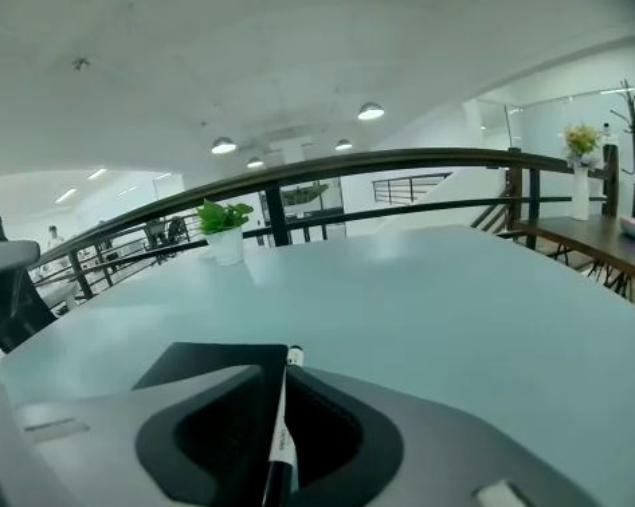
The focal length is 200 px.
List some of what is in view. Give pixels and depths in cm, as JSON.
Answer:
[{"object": "pen", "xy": [277, 449], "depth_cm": 9.5}]

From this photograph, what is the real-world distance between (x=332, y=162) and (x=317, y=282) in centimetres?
54.3

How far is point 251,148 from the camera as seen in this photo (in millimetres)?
5813

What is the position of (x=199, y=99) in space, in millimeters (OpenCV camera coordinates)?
(-2186, -3146, 3108)

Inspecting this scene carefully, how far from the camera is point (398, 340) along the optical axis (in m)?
0.203

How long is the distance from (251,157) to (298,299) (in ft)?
22.848

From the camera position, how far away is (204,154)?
4903mm

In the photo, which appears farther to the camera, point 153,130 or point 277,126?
point 277,126

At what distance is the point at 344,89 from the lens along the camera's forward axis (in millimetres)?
4215

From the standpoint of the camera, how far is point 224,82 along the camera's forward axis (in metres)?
2.965

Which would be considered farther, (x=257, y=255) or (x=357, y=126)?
(x=357, y=126)

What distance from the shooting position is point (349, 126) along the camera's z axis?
19.660ft

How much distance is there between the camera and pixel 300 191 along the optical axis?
294.04 inches

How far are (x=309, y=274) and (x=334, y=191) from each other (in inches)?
306.78

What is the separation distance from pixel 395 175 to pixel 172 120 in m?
5.802

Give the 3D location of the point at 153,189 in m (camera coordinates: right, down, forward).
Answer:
(-4.470, -1.900, 4.454)

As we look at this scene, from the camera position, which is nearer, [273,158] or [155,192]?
[155,192]

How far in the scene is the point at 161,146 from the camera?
3.179 m
